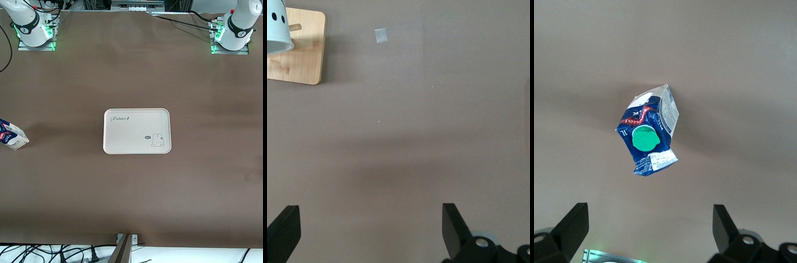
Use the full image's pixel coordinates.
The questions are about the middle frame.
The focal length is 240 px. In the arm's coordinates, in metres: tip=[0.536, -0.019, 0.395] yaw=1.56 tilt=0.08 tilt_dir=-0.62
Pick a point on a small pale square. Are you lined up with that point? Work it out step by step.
Small pale square: at (381, 35)
Where the gripper would land: (392, 118)
Error right in the image ≈ -0.020 m
Error up in the image ≈ 0.187 m
Image right, in the arm's axes = (cos(yaw), sin(yaw)) = (cos(1.56), sin(1.56)) = (0.011, 1.000)
Image up, in the arm's axes = (-sin(yaw), cos(yaw)) = (-1.000, 0.011)
Move = error right × image right + error up × image up = -0.020 × (0.011, 1.000) + 0.187 × (-1.000, 0.011) = (-0.187, -0.018) m
Target = tip + move = (0.536, -0.019) + (-0.187, -0.018) = (0.349, -0.037) m
Length of the move = √((-0.187)² + (-0.018)²) = 0.188 m
Lined up (within 0.02 m)? 0.188 ≥ 0.02, so no
